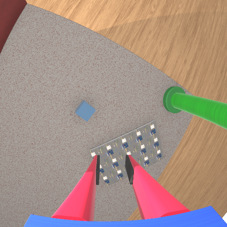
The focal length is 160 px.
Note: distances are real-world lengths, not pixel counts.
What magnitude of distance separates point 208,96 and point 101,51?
1.717 metres

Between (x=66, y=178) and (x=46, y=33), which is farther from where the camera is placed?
(x=66, y=178)

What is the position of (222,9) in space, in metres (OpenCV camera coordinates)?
(1.554, -1.428, 1.468)

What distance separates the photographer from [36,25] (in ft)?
1.131

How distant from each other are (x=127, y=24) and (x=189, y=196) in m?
2.464

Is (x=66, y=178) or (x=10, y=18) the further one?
(x=66, y=178)

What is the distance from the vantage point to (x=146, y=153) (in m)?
0.511

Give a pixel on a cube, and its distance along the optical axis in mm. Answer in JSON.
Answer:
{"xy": [85, 111], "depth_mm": 398}

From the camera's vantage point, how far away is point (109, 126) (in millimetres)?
467

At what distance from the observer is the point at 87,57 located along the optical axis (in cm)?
40.5

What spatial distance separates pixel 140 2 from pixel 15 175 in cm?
159.0

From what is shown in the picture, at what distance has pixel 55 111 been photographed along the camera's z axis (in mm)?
415

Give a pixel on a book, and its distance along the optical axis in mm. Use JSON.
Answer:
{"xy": [132, 144], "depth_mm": 487}

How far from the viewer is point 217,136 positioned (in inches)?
73.37

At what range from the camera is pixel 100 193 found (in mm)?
519

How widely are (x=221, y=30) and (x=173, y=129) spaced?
1956mm

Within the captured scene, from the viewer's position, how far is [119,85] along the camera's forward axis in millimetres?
447

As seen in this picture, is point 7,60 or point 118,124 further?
point 118,124

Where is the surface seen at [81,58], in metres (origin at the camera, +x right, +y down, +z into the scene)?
(-0.085, -0.152, 0.401)
